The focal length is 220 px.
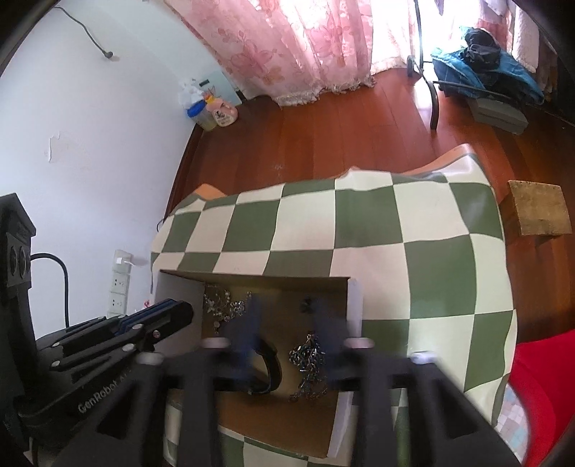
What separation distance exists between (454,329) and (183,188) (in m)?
1.259

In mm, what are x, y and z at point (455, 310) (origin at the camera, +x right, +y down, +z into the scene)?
(149, 58, 147)

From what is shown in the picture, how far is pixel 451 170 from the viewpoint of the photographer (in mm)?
227

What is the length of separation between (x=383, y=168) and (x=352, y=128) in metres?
0.240

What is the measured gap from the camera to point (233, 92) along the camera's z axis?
1092 millimetres

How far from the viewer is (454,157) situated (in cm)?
25.3

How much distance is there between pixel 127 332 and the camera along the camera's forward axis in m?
0.098

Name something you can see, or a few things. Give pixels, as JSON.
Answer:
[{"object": "tangled metal chain", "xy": [309, 359]}, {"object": "smooth black bangle", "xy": [271, 363]}]

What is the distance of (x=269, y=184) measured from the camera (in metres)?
0.878

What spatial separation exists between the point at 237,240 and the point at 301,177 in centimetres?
60.4

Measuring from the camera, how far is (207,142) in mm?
1168

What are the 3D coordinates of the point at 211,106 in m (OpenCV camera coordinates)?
(-0.411, -0.757, 1.003)

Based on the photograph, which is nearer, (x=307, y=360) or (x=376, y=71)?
(x=307, y=360)

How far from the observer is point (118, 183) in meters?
0.740

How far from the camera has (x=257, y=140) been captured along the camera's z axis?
992 mm

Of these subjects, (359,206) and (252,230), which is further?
(252,230)

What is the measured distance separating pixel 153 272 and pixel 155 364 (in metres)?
0.326

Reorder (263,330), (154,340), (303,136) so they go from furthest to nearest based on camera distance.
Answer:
(303,136) > (263,330) > (154,340)
